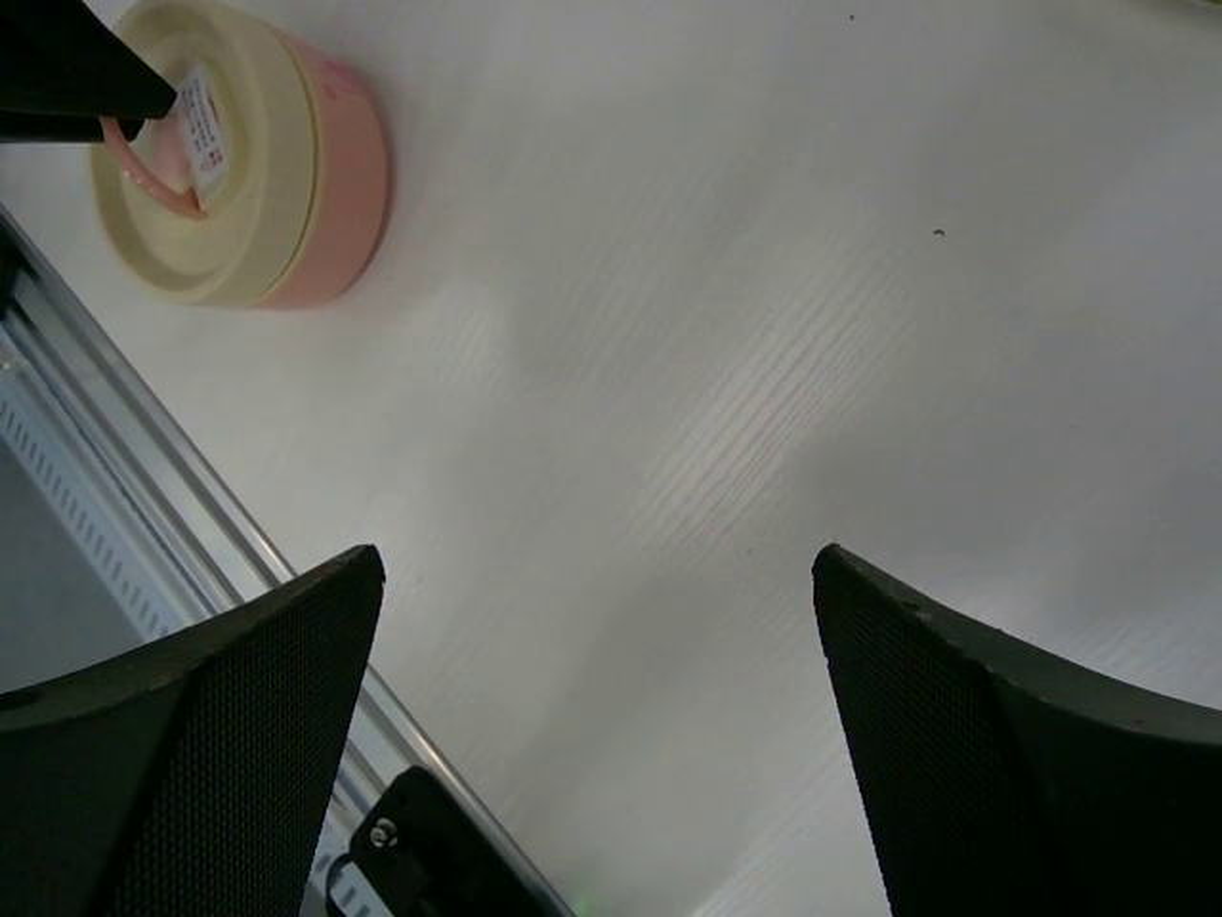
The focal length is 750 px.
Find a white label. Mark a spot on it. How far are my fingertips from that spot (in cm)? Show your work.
Where the fingertips would meet: pixel (592, 566), depth ≈ 14.9 cm
White label: pixel (197, 115), depth ≈ 27.5 cm
Ahead = object depth − fingertip depth = 27.5 − 14.9 = 12.6 cm
Right of the fingertips ≈ -15.0 cm
Down from the fingertips ≈ -15.0 cm
Distance = √(ahead² + right² + down²) = √(12.6² + (-15.0)² + (-15.0)²) = 24.7 cm
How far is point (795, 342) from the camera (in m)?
0.246
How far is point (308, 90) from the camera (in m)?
0.273
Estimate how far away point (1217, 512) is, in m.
0.197
